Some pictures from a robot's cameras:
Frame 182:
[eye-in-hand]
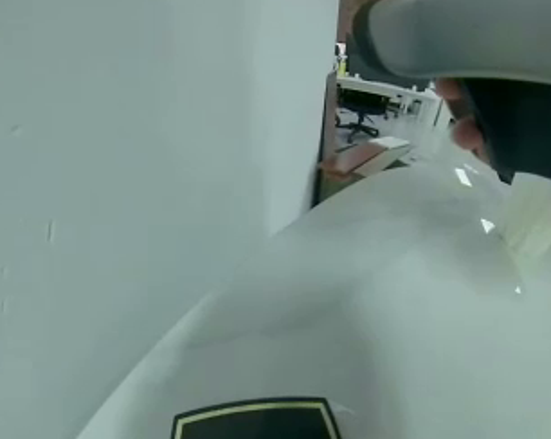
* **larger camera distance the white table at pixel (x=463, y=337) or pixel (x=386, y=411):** The white table at pixel (x=463, y=337)
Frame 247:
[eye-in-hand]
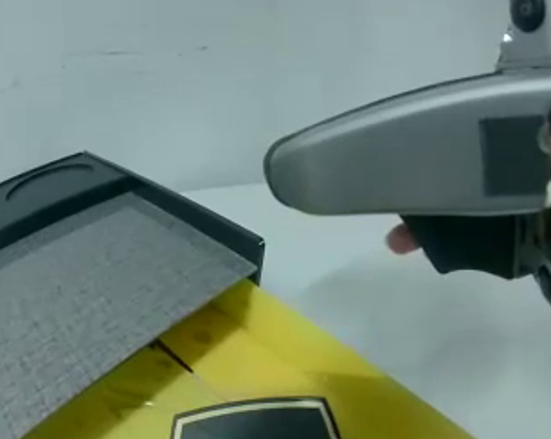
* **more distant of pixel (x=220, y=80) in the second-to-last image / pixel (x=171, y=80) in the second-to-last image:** Pixel (x=220, y=80) in the second-to-last image
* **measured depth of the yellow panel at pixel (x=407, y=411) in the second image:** 4.5 in
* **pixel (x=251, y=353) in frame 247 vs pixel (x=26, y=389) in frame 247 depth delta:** 3.7 in
